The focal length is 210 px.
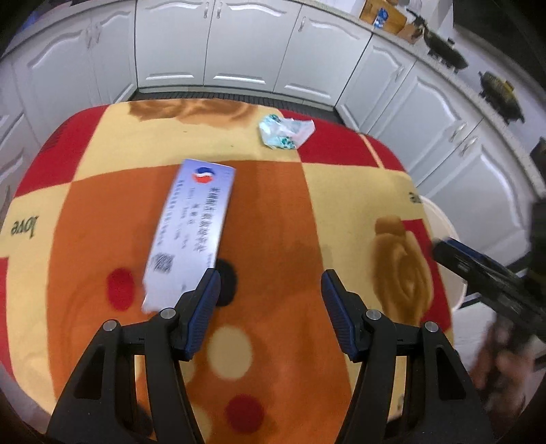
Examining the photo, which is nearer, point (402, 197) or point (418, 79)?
point (402, 197)

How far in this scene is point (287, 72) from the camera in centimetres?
105.7

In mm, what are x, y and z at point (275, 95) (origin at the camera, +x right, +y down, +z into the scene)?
(36, -844, 1208)

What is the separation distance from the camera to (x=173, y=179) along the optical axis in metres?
0.175

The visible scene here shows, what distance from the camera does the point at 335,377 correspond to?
0.125m

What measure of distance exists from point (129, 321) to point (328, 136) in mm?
300

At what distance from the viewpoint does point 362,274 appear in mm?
175

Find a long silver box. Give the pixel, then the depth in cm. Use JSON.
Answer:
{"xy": [191, 232], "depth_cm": 13.5}

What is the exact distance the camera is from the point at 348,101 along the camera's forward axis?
1.141 metres

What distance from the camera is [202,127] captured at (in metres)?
0.214

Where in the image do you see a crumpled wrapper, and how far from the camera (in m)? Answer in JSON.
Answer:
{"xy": [285, 131], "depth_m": 0.204}

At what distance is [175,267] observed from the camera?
12.2 cm

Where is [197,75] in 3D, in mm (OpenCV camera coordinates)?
(-445, -911, 1001)

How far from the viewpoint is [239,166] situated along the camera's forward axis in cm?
19.9

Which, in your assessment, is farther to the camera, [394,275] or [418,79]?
[418,79]

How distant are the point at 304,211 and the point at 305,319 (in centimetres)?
9.5

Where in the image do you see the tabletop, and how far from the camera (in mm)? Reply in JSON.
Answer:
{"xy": [280, 218], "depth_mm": 182}

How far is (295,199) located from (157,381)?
178mm

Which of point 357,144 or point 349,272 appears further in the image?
point 357,144

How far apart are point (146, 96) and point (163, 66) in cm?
22.5
